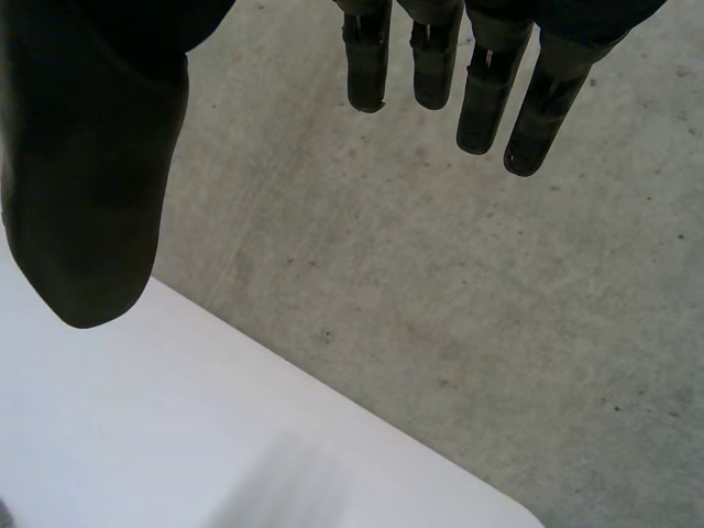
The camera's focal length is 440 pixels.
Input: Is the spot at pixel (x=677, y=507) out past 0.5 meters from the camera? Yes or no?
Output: Yes.
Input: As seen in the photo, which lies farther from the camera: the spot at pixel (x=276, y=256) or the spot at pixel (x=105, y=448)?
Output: The spot at pixel (x=276, y=256).
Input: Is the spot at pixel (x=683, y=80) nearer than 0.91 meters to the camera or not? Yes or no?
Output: Yes.
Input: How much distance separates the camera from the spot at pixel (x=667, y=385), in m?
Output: 0.62 meters.
